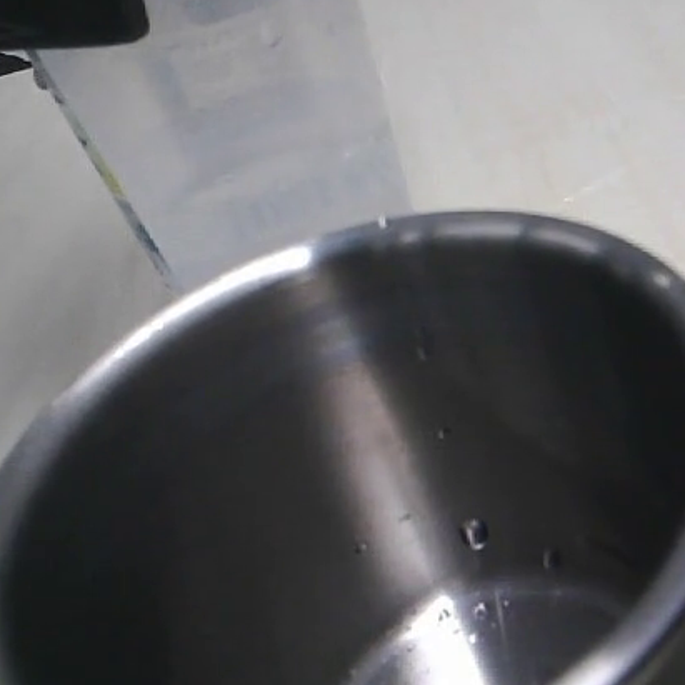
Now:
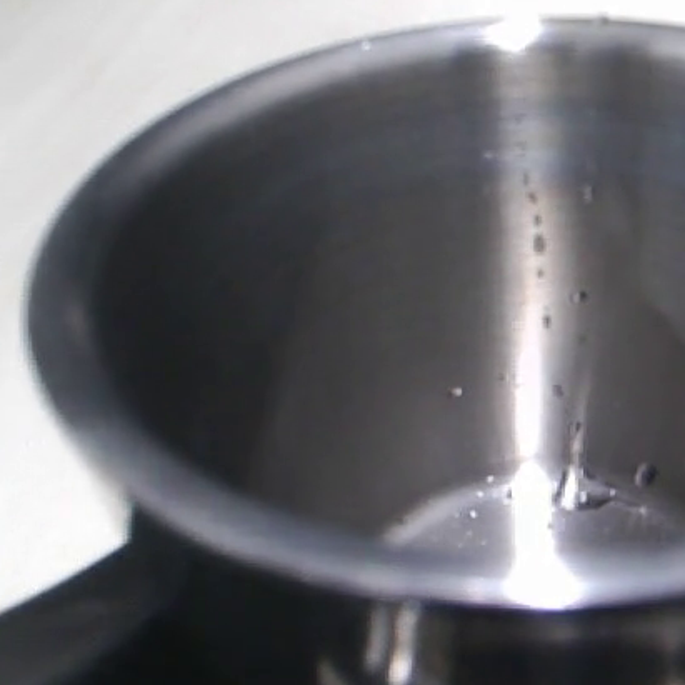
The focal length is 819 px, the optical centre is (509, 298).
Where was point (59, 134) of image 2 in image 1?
out of view
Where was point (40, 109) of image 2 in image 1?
out of view
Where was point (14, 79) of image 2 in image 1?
out of view
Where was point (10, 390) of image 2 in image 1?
out of view
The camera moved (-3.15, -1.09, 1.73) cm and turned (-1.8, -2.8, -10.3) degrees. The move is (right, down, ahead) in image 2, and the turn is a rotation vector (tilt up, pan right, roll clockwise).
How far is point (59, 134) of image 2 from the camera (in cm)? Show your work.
In image 1: out of view, so can't triangulate
Depth ~ 33.2 cm
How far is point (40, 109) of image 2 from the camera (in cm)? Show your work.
In image 1: out of view, so can't triangulate
Depth ~ 35.3 cm
